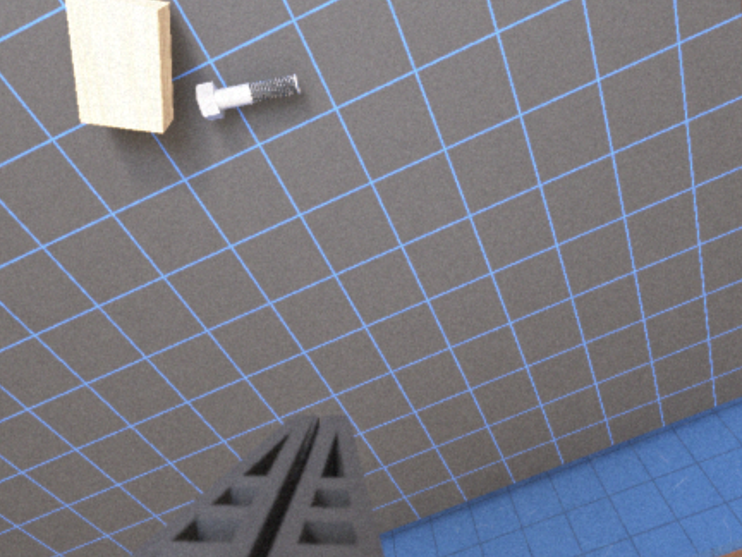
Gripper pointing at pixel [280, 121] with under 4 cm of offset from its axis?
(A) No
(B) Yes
A
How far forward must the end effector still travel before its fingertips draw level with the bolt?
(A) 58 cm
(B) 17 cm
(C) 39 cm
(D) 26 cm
D
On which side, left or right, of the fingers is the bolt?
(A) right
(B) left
B
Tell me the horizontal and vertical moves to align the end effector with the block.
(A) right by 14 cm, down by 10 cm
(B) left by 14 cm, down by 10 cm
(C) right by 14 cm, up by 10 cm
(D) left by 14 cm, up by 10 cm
D
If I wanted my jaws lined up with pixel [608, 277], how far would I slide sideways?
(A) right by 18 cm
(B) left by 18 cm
A
